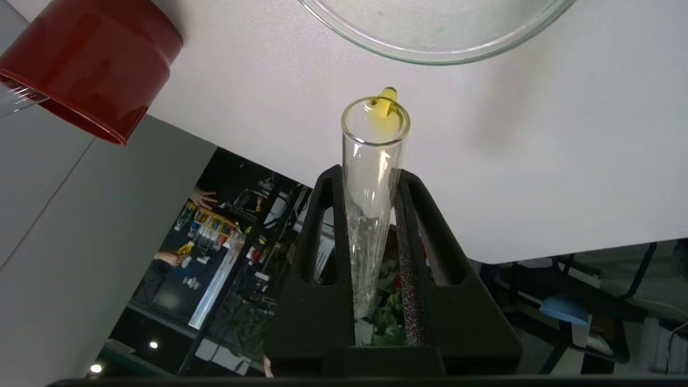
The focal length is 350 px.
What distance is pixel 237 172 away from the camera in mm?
1924

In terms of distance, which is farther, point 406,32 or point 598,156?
point 598,156

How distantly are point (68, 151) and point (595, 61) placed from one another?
1.960 feet

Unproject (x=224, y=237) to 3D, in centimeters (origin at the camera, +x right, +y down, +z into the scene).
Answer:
(-76.6, 30.6, 228.4)

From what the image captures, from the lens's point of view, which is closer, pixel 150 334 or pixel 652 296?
pixel 652 296

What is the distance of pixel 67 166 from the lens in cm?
49.4

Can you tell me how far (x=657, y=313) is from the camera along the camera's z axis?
2.23m

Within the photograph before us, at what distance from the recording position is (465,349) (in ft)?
0.22

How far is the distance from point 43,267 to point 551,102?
27.21 inches

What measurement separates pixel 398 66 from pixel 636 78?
0.10 meters

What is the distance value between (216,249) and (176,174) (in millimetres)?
1677

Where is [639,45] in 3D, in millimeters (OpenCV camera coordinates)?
(107, -52, 123)

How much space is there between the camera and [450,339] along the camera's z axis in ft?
0.23

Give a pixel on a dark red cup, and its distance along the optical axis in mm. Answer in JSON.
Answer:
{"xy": [91, 59], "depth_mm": 209}

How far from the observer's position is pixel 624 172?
7.29 inches

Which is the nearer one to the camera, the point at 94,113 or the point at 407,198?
the point at 407,198

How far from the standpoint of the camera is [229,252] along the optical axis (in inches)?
93.24

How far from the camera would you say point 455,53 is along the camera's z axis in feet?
0.37
